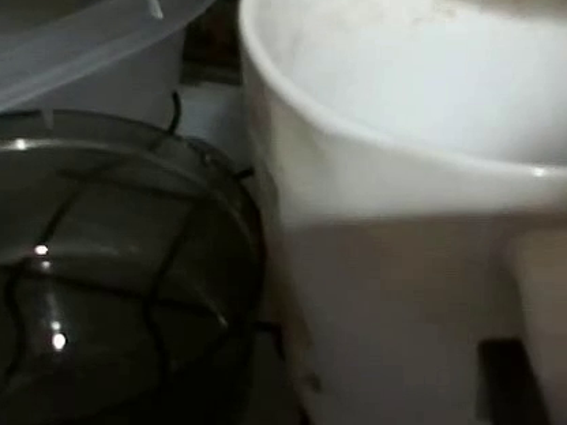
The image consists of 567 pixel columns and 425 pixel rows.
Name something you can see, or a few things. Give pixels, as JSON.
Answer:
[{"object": "mug", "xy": [435, 210]}, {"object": "dark glass bowl", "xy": [12, 278]}]

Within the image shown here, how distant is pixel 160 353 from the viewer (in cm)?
26.3

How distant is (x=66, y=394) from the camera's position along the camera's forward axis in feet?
0.843

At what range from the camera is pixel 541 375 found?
0.145 metres

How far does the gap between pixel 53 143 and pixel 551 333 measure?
16.4 centimetres

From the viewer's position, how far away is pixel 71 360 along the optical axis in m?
0.264

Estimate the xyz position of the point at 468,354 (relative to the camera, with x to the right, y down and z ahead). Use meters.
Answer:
(0.033, 0.025, 0.176)

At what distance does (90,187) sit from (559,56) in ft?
0.434

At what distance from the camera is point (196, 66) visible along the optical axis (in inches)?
15.13

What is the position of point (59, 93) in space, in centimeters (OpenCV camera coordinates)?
(-5.7, -3.0, 26.7)

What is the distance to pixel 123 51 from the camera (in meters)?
0.265

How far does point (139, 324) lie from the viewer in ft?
0.892

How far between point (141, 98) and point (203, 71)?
9.6 centimetres

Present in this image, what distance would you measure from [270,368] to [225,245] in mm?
36

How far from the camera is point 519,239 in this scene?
160 millimetres
